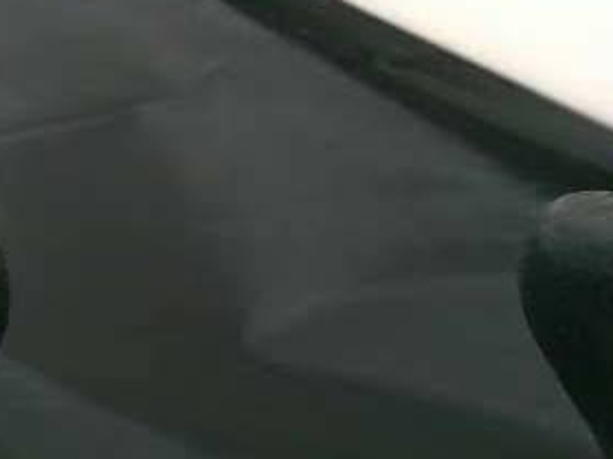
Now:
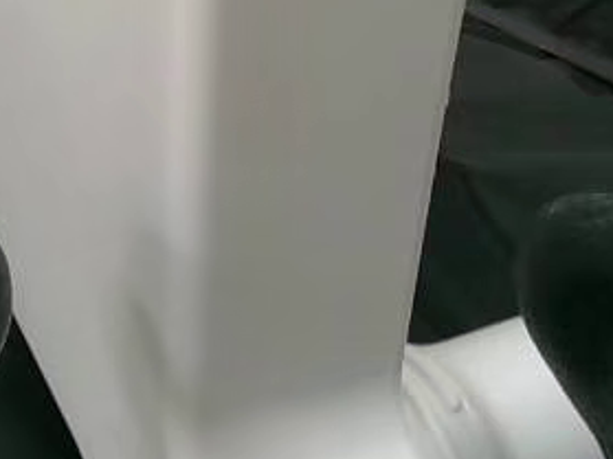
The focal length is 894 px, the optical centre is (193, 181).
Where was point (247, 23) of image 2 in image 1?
out of view
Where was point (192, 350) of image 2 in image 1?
out of view
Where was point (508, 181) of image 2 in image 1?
out of view
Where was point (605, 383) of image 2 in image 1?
on the gripper
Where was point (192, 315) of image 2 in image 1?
out of view
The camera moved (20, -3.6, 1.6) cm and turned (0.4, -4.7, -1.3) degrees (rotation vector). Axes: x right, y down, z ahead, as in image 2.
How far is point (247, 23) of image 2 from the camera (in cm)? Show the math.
Match in image 1: out of view, so can't triangulate
Depth ≈ 9.8 cm
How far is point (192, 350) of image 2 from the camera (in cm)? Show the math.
Match in image 1: out of view, so can't triangulate
Depth ≈ 12.1 cm
